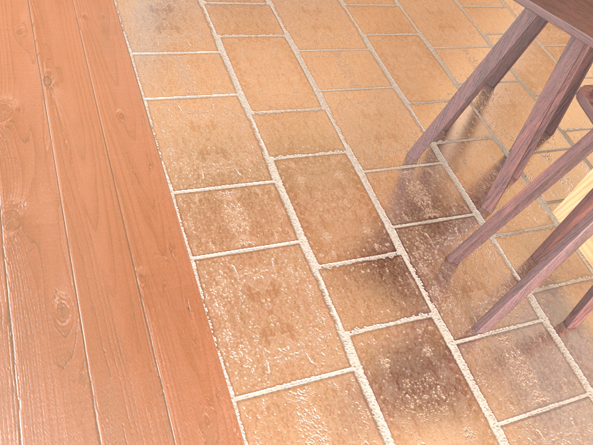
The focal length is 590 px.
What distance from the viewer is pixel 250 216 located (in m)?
2.22

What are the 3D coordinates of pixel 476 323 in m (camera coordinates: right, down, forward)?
(0.65, 0.36, 2.14)

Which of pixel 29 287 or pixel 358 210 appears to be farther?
pixel 358 210

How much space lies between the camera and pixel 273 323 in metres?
1.96

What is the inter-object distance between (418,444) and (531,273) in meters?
0.66

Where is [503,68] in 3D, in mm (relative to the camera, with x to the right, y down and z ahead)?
(1071, -795, 3051)

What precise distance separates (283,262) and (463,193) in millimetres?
942

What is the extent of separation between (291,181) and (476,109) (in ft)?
3.91

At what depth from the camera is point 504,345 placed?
7.01 ft

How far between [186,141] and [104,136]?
315 mm

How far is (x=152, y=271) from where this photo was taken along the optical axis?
197 cm

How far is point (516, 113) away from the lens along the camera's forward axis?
121 inches

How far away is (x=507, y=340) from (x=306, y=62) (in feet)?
5.23

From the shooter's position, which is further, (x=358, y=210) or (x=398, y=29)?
(x=398, y=29)

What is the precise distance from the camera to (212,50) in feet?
9.11

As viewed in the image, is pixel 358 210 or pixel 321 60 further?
pixel 321 60

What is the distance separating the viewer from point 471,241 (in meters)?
2.20

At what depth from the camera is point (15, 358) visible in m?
1.69

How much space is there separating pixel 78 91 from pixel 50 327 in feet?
3.51

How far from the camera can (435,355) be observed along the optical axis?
2.04 m

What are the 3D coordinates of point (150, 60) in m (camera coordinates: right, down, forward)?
(-0.65, -0.73, 2.63)

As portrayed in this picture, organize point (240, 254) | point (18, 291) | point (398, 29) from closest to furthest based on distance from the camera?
point (18, 291), point (240, 254), point (398, 29)

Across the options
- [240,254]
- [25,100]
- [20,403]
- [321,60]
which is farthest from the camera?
[321,60]
